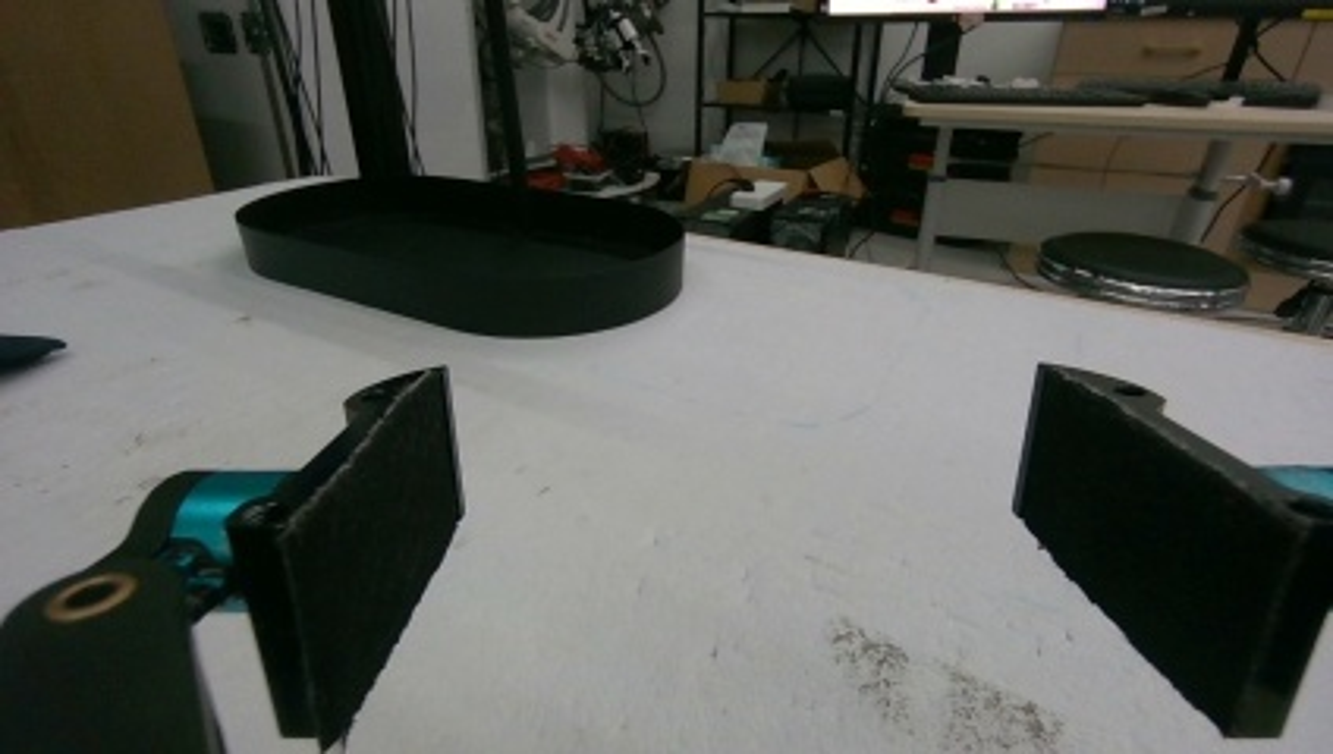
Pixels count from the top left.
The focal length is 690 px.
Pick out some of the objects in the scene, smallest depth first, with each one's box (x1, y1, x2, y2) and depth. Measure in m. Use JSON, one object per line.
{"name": "white desk", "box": [0, 192, 1333, 754], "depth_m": 0.209}
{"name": "black oval tray", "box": [236, 176, 682, 336], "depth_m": 0.436}
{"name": "black round stool", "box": [1037, 232, 1248, 311], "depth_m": 1.111}
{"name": "black round stool", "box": [1239, 220, 1333, 336], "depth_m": 1.161}
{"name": "black keyboard", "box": [1078, 79, 1324, 110], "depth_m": 1.341}
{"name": "black keyboard", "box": [893, 82, 1148, 107], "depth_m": 1.394}
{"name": "white desk", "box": [905, 101, 1333, 270], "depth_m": 1.765}
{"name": "wooden drawer cabinet", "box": [1028, 19, 1314, 251], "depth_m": 1.951}
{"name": "cardboard box", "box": [685, 141, 865, 207], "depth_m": 2.758}
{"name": "cardboard box", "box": [717, 79, 780, 107], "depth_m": 3.077}

